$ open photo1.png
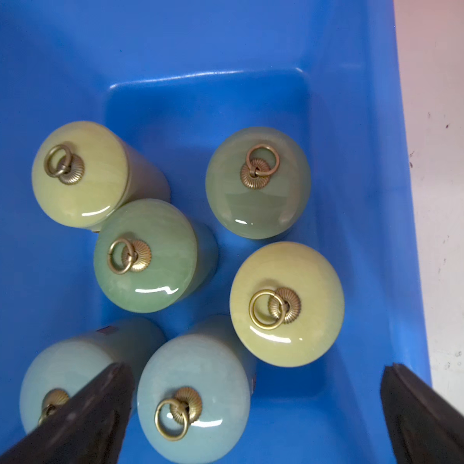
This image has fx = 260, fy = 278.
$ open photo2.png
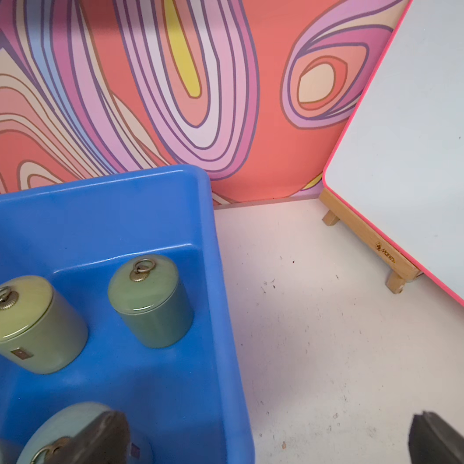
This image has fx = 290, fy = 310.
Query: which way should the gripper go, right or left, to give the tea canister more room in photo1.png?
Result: Right
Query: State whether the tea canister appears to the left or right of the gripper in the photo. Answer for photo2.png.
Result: Left
